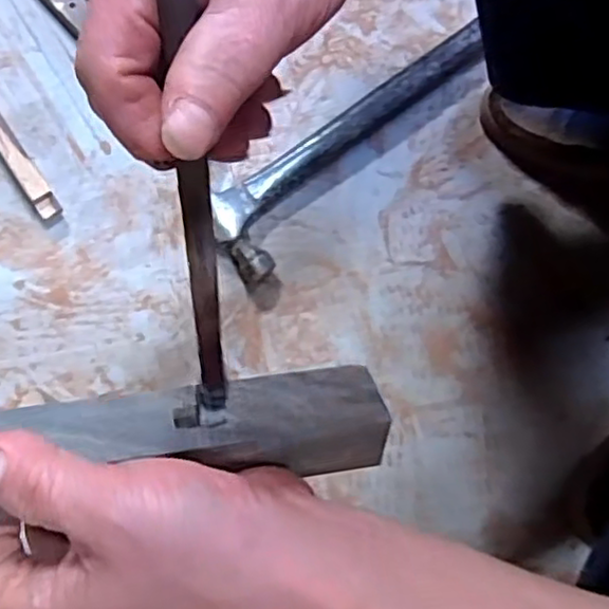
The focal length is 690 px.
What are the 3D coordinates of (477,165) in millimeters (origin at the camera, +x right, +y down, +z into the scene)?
(161, -136, 675)

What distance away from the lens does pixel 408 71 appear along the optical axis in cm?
65.6

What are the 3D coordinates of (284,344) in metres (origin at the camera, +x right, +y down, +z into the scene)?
(-0.020, 0.031, 0.633)

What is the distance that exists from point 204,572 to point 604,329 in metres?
0.536

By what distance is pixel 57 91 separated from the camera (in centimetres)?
63.0

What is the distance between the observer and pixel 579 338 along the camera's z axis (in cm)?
67.4

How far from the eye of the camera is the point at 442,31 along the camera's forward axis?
2.244 feet

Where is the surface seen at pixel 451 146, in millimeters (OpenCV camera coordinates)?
(139, -154, 674)

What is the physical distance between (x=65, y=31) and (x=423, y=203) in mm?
397

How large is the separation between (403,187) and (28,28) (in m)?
0.409

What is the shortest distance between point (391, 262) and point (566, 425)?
19.5 centimetres

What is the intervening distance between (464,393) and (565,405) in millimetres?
89

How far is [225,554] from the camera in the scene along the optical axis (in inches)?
9.12

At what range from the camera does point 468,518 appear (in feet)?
2.048

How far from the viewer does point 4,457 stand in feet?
0.785

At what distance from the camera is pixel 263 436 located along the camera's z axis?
284 millimetres

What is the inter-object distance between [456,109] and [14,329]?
465 mm

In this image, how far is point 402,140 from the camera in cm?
66.6
